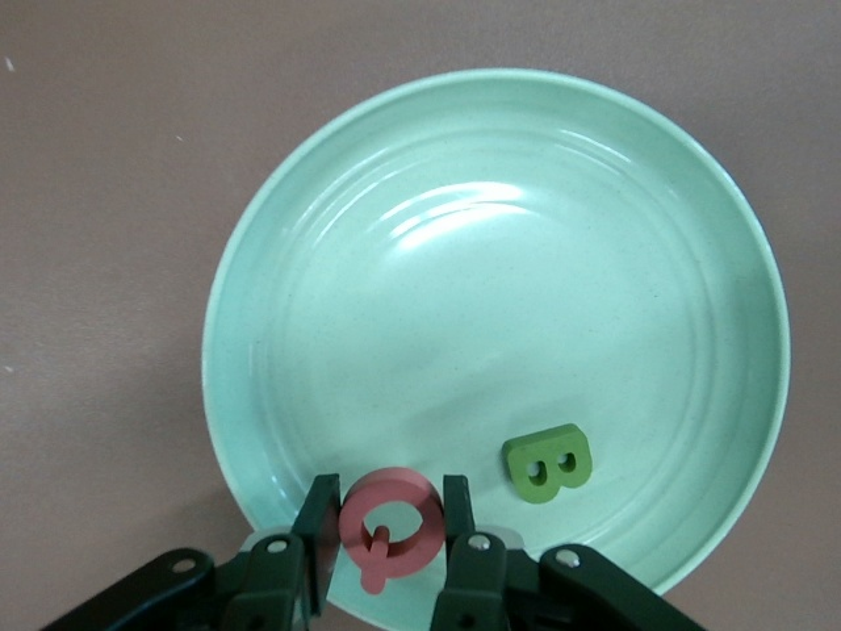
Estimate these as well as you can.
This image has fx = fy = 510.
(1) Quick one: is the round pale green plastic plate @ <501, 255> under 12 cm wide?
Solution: no
